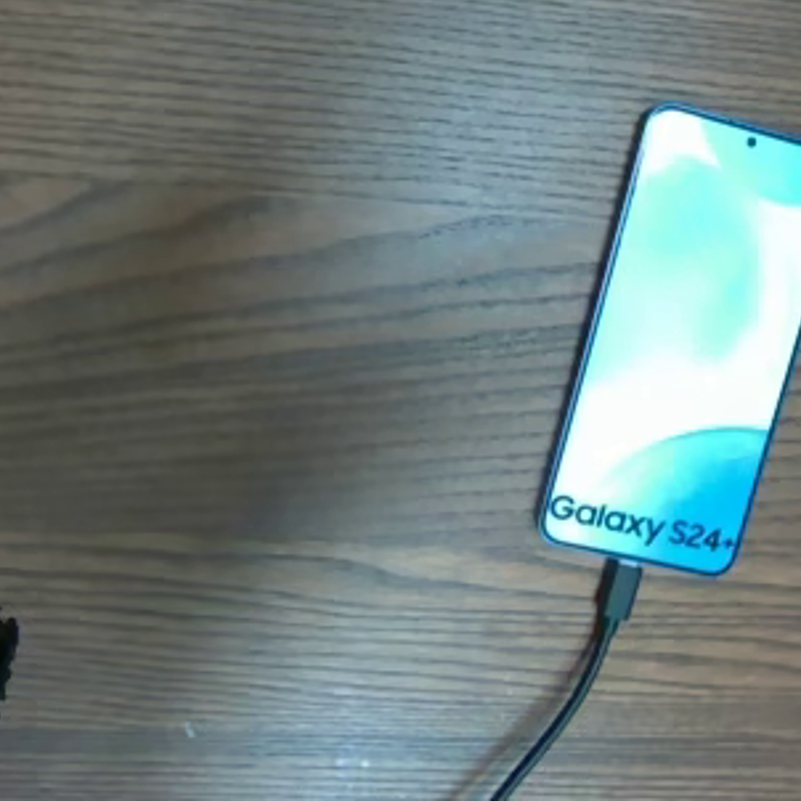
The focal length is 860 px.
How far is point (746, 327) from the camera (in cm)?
30.5
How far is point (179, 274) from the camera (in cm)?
29.1
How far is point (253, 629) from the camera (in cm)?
30.9
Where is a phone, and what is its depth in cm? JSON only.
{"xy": [733, 189], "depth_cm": 29.8}
